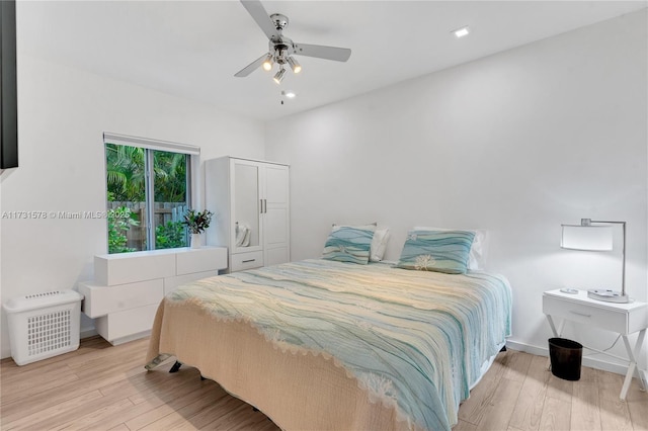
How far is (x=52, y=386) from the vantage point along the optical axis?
221 cm

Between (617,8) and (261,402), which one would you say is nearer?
(261,402)

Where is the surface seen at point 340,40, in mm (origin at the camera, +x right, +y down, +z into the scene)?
(135, -1409, 2553)

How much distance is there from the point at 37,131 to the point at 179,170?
1.42 m

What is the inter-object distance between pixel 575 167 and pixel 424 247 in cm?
130

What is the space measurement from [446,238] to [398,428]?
1.94m

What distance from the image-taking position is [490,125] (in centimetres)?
287

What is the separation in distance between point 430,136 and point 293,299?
7.39ft

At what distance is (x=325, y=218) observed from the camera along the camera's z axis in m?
4.14

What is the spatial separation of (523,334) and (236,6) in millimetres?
3389

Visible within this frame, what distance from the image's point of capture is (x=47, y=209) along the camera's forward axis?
2.88 metres

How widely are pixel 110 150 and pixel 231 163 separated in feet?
4.10

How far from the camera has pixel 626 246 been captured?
2.27 metres

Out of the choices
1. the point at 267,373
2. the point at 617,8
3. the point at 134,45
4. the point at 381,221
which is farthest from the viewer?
the point at 381,221

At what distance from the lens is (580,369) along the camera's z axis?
225 cm

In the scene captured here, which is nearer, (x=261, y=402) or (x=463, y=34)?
(x=261, y=402)

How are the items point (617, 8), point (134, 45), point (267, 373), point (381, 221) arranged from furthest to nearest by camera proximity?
point (381, 221)
point (134, 45)
point (617, 8)
point (267, 373)

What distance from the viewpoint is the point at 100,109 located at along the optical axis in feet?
10.5

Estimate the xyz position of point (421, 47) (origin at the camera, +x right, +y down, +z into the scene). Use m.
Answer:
(0.82, -1.42, 2.67)

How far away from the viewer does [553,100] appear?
8.37 ft

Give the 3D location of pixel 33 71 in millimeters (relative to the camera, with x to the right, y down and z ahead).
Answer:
(-2546, -1266, 2777)

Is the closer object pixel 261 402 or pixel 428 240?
pixel 261 402

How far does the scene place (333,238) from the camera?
354 cm
